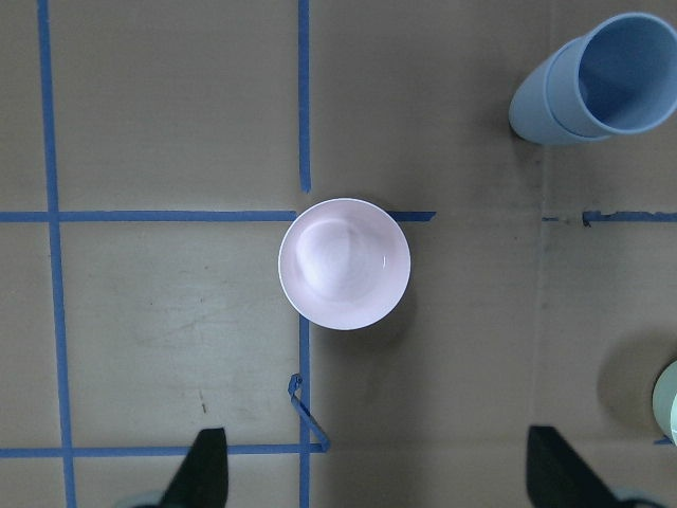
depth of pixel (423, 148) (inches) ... 19
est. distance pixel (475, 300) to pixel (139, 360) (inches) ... 13
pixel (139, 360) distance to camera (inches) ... 19
